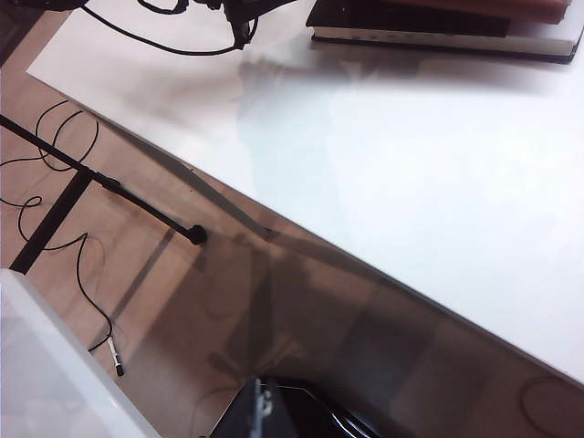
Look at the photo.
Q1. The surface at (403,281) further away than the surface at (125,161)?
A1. No

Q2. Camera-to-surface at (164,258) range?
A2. 1.37 meters

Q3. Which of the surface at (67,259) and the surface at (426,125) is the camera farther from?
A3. The surface at (67,259)

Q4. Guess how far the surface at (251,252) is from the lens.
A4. 1.25 meters

